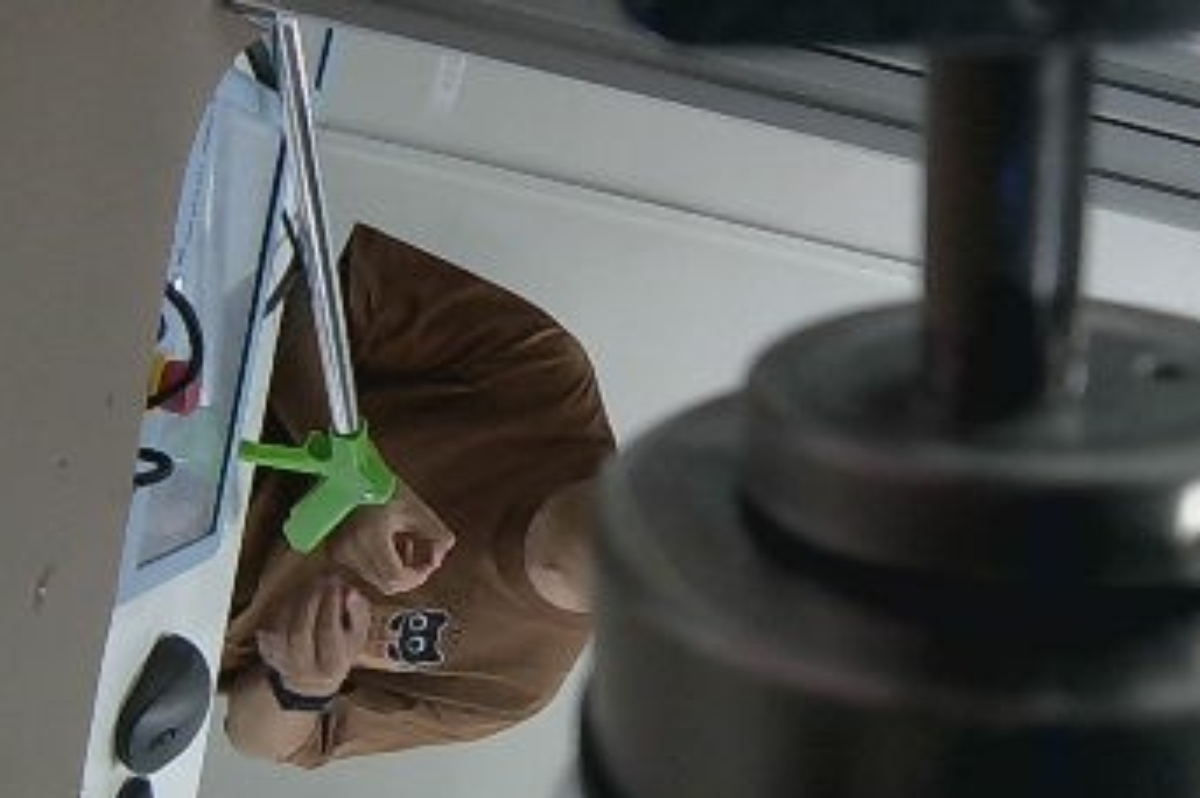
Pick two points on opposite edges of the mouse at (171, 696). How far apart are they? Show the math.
Real size ≈ 8.8 cm
Endpoints: (133, 771), (195, 649)
Apparent size = √((195 − 133)² + (771 − 649)²) = 137 px
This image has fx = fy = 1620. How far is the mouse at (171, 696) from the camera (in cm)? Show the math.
Depth = focal length × real size / apparent size = 1620 × 8.8 / 137 = 104.1 cm
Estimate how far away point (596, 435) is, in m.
1.692
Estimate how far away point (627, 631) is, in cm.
21.3
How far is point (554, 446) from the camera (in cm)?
166.1
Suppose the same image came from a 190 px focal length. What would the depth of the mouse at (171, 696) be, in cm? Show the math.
Depth = focal length × real size / apparent size = 190 × 8.8 / 137 = 12.2 cm
